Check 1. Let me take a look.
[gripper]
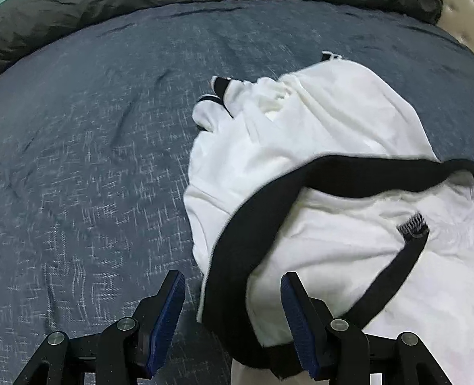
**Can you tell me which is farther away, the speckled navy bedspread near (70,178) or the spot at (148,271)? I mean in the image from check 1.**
My answer is the speckled navy bedspread near (70,178).

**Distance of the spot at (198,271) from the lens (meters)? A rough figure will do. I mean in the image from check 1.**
About 0.17 m.

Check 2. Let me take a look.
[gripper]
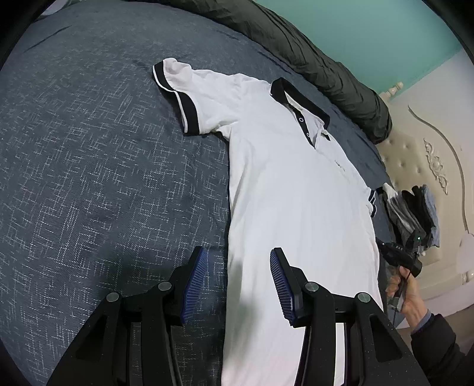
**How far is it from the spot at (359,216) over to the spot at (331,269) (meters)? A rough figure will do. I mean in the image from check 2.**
About 0.25 m apart.

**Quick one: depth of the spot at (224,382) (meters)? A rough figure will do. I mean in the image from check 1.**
The spot at (224,382) sits about 0.13 m away.

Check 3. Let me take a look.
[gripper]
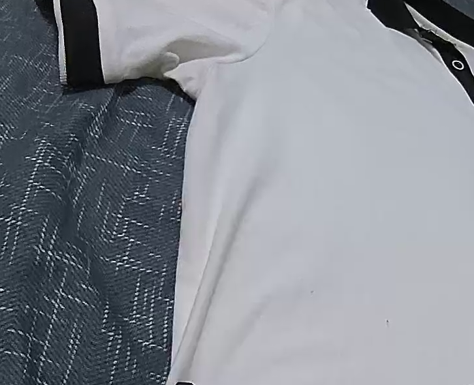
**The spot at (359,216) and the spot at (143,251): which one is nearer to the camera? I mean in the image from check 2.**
The spot at (143,251) is in front.

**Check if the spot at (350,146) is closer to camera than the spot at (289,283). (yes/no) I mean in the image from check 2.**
no

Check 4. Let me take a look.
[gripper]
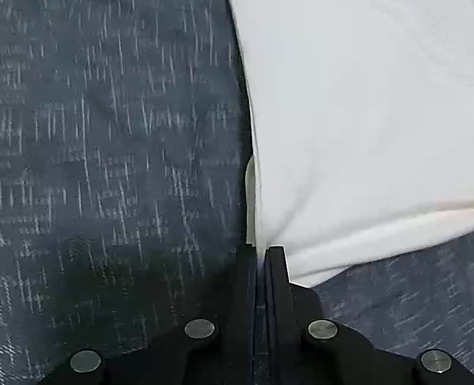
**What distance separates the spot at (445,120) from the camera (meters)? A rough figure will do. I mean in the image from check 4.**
About 0.22 m.

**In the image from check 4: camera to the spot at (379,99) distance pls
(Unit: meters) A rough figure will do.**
Looks like 0.20 m.

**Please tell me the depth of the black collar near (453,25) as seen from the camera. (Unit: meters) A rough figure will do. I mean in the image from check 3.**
Depth: 0.40 m.

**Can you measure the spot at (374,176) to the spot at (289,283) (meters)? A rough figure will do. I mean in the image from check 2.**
Estimated: 0.98 m.

